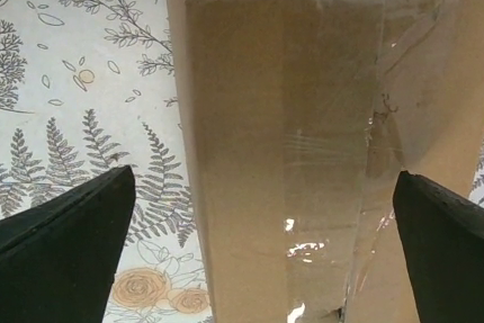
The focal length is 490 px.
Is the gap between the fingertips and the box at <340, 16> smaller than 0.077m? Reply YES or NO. YES
